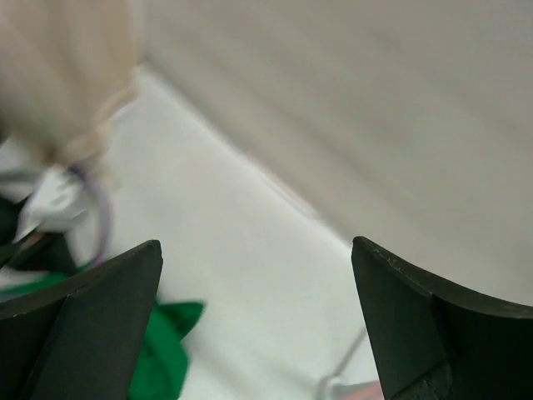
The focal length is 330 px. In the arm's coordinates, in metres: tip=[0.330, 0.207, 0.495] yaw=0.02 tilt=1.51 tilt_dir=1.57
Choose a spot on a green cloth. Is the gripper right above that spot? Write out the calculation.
Green cloth: at (158, 379)
Going straight down, the gripper lands at: (176, 383)
Gap right in the image ≈ -0.026 m
Gap up in the image ≈ 0.002 m
Image right, in the arm's axes = (cos(yaw), sin(yaw)) = (cos(0.02), sin(0.02)) = (1.000, 0.020)
Image up, in the arm's axes = (-sin(yaw), cos(yaw)) = (-0.020, 1.000)
Move = gap right * image right + gap up * image up = -0.026 * (1.000, 0.020) + 0.002 * (-0.020, 1.000) = (-0.026, 0.001) m
Goal = tip + move = (0.330, 0.207) + (-0.026, 0.001) = (0.304, 0.208) m
Length of the move = sqrt((-0.026)^2 + 0.001^2) = 0.026 m
Lined up (within 0.02 m)? 0.026 >= 0.02, so no
